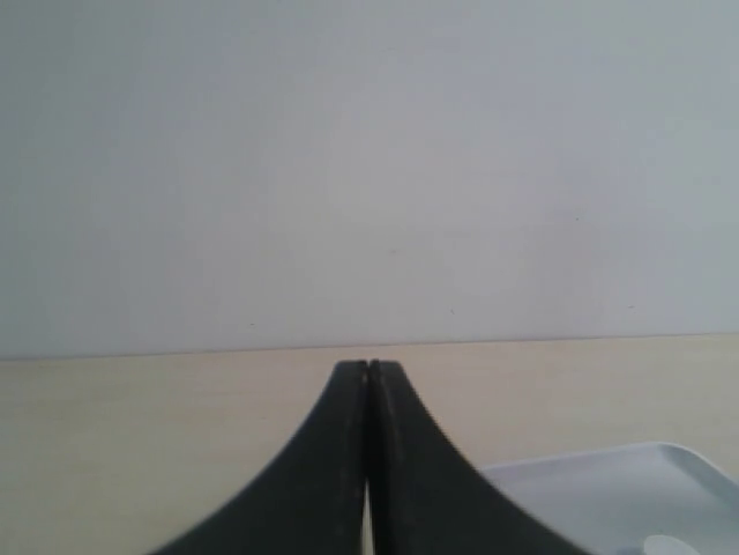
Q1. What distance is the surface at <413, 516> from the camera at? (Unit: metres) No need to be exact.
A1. 0.07 metres

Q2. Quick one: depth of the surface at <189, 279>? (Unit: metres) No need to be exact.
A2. 0.66 metres

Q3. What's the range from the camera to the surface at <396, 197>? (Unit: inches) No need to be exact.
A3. 26 inches

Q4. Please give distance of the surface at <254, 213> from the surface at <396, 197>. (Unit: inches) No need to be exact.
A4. 7 inches

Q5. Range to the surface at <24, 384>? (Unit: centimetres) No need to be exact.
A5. 61 centimetres

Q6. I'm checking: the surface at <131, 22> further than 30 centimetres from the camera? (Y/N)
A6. Y

